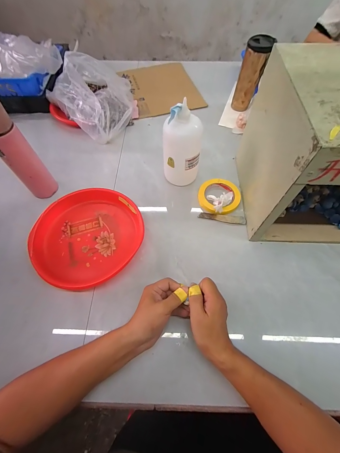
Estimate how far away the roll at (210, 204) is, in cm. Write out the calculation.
Edge pixels: (197, 196), (241, 196)
True size ~ 11.7 cm
Apparent size = 241 - 197 = 44 px
Focal length ~ 210 px
Distance from the camera = focal length * true size / apparent size = 210 * 11.7 / 44 = 55.8 cm
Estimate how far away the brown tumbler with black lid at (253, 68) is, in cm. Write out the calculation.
Edge pixels: (265, 34), (233, 109)
True size ~ 26.7 cm
Apparent size = sqrt((265 - 233)**2 + (109 - 34)**2) = 82 px
Distance from the camera = focal length * true size / apparent size = 210 * 26.7 / 82 = 68.4 cm
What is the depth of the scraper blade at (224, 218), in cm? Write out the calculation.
Edge pixels: (198, 216), (245, 221)
True size ~ 12.3 cm
Apparent size = sqrt((245 - 198)**2 + (221 - 216)**2) = 47 px
Distance from the camera = focal length * true size / apparent size = 210 * 12.3 / 47 = 55.0 cm
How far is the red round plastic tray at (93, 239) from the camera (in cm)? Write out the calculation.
Edge pixels: (27, 237), (144, 237)
True size ~ 27.8 cm
Apparent size = 144 - 27 = 117 px
Distance from the camera = focal length * true size / apparent size = 210 * 27.8 / 117 = 49.9 cm
